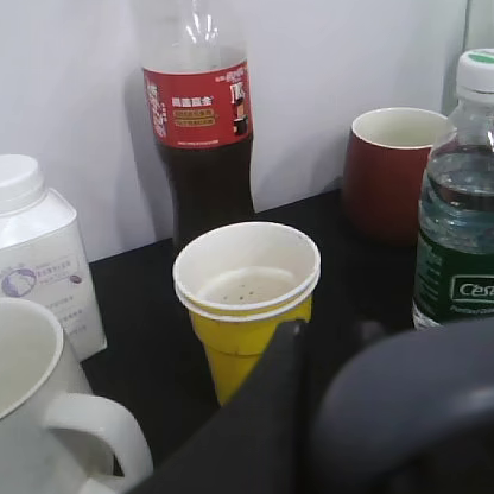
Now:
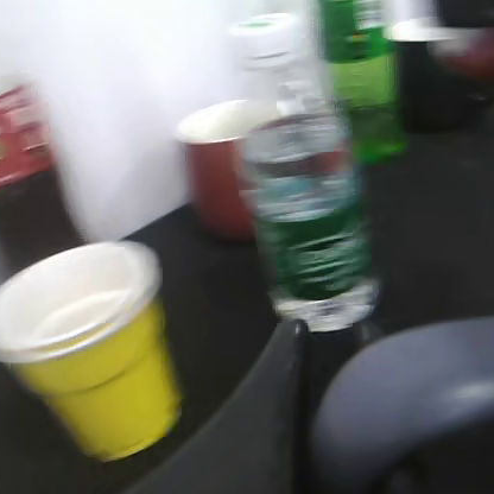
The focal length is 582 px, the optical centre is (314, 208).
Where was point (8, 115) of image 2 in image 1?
[233, 88]
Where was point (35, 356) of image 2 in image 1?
[215, 313]
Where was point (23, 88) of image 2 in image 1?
[244, 64]
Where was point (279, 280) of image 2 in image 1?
[425, 300]
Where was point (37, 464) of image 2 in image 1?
[180, 400]
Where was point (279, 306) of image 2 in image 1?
[416, 321]
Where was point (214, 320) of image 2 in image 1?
[350, 314]
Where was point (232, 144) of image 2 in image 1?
[404, 152]
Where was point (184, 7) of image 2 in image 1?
[386, 7]
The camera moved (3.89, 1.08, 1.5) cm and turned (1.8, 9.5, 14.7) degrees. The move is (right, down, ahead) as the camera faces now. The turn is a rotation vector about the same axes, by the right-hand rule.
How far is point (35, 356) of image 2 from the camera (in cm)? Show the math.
Same point in image 1: (215, 313)
Lens distortion: small
Without the rotation = (215, 313) rotated by (-1.8, -9.5, -14.7) degrees = (146, 372)
Disparity in x = 146 - 35 = 111 px
Pixels from centre = 146 - 314 = -168 px
Depth = (focal length * move right - pixels from centre * move ahead) / disparity = (582 * 3.89 - (-168) * 1.5) / 111 = (2263.98 - (-252)) / 111 = 2515.98 / 111 = 22.7 cm
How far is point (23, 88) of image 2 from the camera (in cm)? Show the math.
Same point in image 1: (244, 64)
Lens distortion: small
Without the rotation = (244, 64) rotated by (-1.8, -9.5, -14.7) degrees = (111, 114)
Disparity in x = 111 - 23 = 88 px
Pixels from centre = 111 - 314 = -203 px
Depth = (focal length * move right - pixels from centre * move ahead) / disparity = (582 * 3.89 - (-203) * 1.5) / 88 = (2263.98 - (-304.5)) / 88 = 2568.48 / 88 = 29.2 cm
